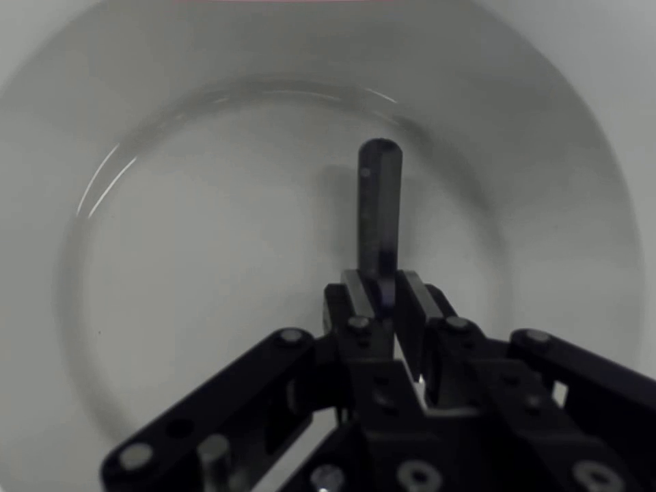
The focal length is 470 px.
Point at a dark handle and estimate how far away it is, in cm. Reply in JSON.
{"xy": [380, 205], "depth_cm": 16.6}
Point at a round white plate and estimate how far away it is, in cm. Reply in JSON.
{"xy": [11, 246], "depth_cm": 18.1}
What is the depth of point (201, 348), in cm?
19.3
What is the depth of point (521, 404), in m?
0.089
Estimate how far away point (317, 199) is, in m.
0.186
